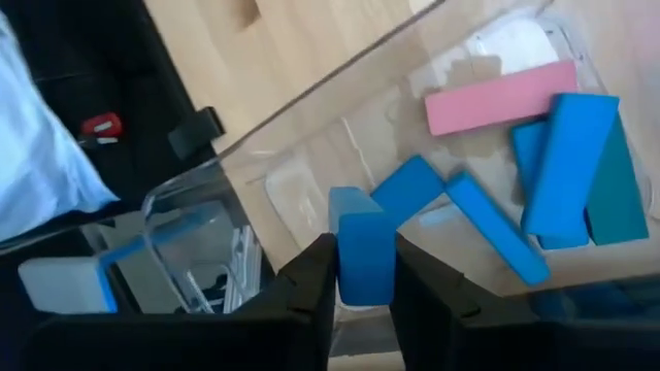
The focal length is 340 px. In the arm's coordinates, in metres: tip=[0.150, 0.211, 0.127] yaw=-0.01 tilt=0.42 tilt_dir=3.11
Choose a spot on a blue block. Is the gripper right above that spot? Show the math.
Blue block: at (363, 256)
Where the gripper would land: (366, 243)
Gap right in the image: about 0.006 m
Gap up in the image: about 0.008 m (as if seen from straight overhead; perspective puts the point's pixel below the landing spot)
Image right, in the arm's axes = (cos(yaw), sin(yaw)) = (cos(-0.01), sin(-0.01)) = (1.000, -0.010)
Image up, in the arm's axes = (-sin(yaw), cos(yaw)) = (0.010, 1.000)
Move = gap right * image right + gap up * image up = 0.006 * (1.000, -0.010) + 0.008 * (0.010, 1.000) = (0.006, 0.008) m
Target = tip + move = (0.150, 0.211) + (0.006, 0.008) = (0.156, 0.219) m
Distance to move = sqrt(0.006^2 + 0.008^2) = 0.010 m
Lined up (within 0.02 m)? 0.010 < 0.02, so yes
